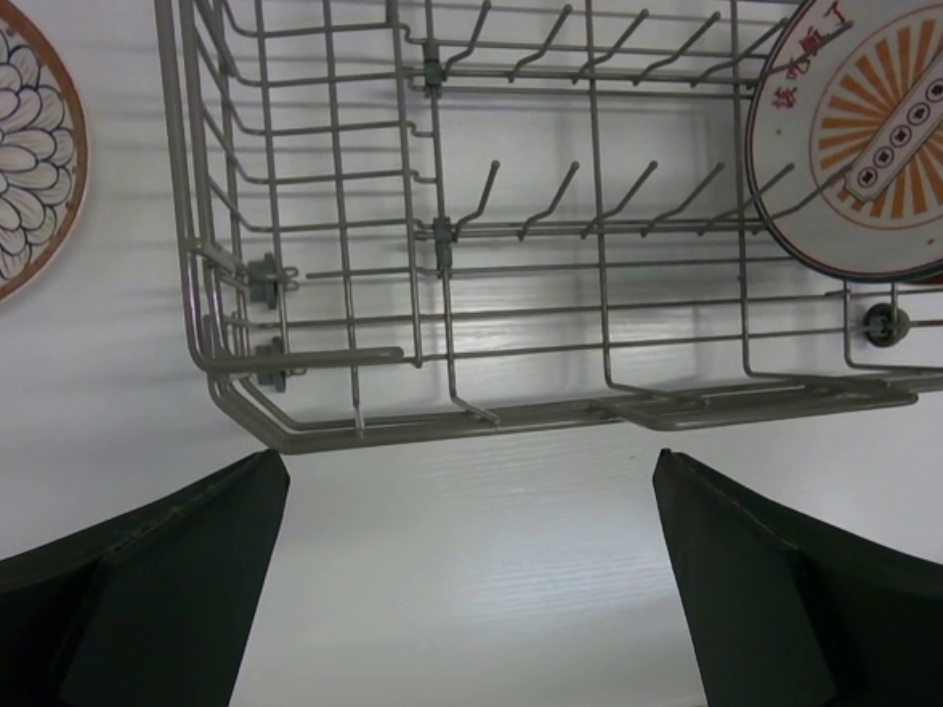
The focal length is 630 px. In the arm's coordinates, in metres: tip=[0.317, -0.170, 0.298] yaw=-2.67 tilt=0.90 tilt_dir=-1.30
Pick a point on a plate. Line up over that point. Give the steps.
Plate: pixel (882, 121)
Where the gripper would land: (406, 426)
Gap right in the image ≈ 0.298 m
Gap up in the image ≈ 0.179 m
Image right, in the arm's axes = (cos(yaw), sin(yaw)) = (cos(-2.67), sin(-2.67)) = (-0.891, -0.454)
Image up, in the arm's axes = (-sin(yaw), cos(yaw)) = (0.454, -0.891)
Move = gap right · image right + gap up · image up = 0.298 · (-0.891, -0.454) + 0.179 · (0.454, -0.891) = (-0.184, -0.295) m
New position = tip + move = (0.317, -0.170) + (-0.184, -0.295) = (0.133, -0.465) m
Distance to move = √((-0.184)² + (-0.295)²) = 0.348 m
Already lined up (within 0.02 m)? 0.348 ≥ 0.02, so no
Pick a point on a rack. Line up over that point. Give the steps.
Rack: pixel (380, 297)
Where the gripper would land: (406, 426)
Gap right in the image ≈ -0.003 m
Gap up in the image ≈ 0.078 m
Image right, in the arm's axes = (cos(yaw), sin(yaw)) = (cos(-2.67), sin(-2.67)) = (-0.891, -0.454)
Image up, in the arm's axes = (-sin(yaw), cos(yaw)) = (0.454, -0.891)
Move = gap right · image right + gap up · image up = -0.003 · (-0.891, -0.454) + 0.078 · (0.454, -0.891) = (0.038, -0.068) m
New position = tip + move = (0.317, -0.170) + (0.038, -0.068) = (0.355, -0.238) m
Distance to move = √(0.038² + (-0.068)²) = 0.078 m
Already lined up (within 0.02 m)? 0.078 ≥ 0.02, so no
